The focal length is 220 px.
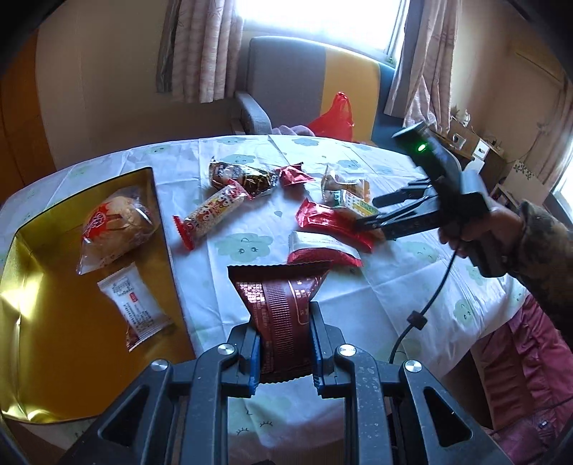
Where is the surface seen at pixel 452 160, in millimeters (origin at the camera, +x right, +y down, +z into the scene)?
(172, -91, 161)

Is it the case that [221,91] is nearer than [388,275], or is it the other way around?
[388,275]

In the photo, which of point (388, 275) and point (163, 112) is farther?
point (163, 112)

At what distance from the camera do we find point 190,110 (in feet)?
3.42

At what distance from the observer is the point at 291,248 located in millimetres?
262

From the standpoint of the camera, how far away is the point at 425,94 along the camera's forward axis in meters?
1.01

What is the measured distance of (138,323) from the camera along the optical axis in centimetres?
15.1

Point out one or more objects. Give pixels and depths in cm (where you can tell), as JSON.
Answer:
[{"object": "white packet", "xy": [138, 308], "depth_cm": 16.0}, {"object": "gold-lined box", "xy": [43, 340]}, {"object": "wrapped bun", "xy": [116, 225], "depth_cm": 18.3}, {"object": "red plastic bag", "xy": [333, 120], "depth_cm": 71.8}, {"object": "dark red snack packet", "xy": [281, 308], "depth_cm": 9.6}]

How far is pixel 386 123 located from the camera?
3.707 ft

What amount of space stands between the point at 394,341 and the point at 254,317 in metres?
0.18

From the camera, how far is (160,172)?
1.075 feet

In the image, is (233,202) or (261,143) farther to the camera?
(261,143)

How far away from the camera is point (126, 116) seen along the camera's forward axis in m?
0.90

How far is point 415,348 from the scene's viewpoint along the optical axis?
197 mm

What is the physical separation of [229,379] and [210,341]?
125mm

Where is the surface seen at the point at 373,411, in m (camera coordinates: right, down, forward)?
(0.024, 0.044, 0.044)

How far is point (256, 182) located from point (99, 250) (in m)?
0.23

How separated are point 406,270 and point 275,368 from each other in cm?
25.4
